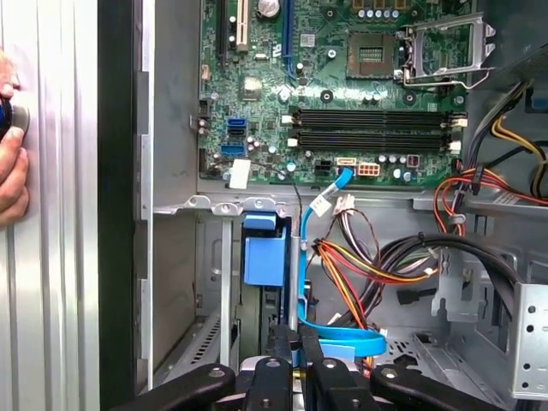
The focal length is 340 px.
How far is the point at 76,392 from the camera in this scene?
36.8 cm

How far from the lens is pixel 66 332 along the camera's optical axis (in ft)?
1.196

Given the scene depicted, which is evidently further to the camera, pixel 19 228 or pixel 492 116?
pixel 19 228

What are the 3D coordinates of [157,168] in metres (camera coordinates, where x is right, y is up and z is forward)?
(-0.084, 0.030, 0.242)

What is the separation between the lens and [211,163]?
0.319 m

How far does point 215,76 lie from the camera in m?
0.317

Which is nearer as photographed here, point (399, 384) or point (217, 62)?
point (399, 384)

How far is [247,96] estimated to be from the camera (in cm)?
31.6

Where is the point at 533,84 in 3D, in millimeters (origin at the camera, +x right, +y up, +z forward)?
(227, 110, 293)

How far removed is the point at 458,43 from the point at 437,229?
0.555 ft

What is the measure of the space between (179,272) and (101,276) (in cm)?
12.0

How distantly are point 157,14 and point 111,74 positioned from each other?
0.316ft

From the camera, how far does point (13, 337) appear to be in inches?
14.45

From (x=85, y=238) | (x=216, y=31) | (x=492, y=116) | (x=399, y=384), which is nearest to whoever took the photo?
(x=399, y=384)

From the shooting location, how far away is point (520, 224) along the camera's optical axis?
222mm

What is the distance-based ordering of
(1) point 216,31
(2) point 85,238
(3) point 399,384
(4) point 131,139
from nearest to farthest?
(3) point 399,384
(4) point 131,139
(1) point 216,31
(2) point 85,238

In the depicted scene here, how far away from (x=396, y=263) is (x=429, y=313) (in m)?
0.090

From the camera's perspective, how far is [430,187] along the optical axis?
311 mm

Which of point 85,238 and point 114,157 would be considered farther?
point 85,238

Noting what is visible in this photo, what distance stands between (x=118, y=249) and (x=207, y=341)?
138 millimetres

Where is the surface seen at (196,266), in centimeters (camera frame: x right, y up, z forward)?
(-7.9, -5.8, 34.5)

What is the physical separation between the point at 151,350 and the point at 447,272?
0.228m

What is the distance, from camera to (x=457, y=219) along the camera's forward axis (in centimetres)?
28.0
